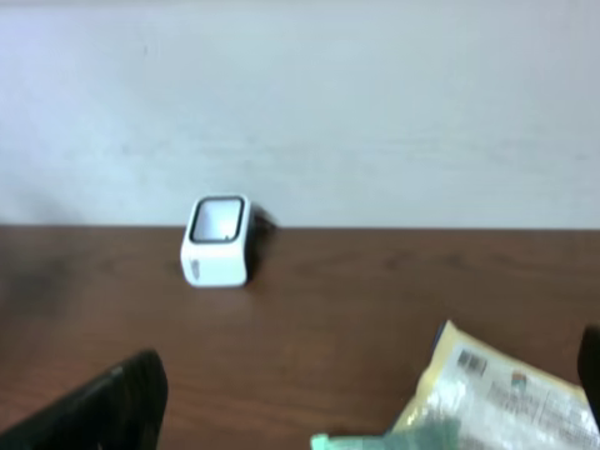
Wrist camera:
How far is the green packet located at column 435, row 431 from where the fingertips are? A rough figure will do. 30 centimetres
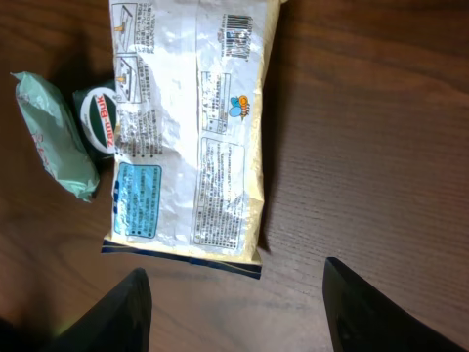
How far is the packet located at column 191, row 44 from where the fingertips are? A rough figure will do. 16 centimetres
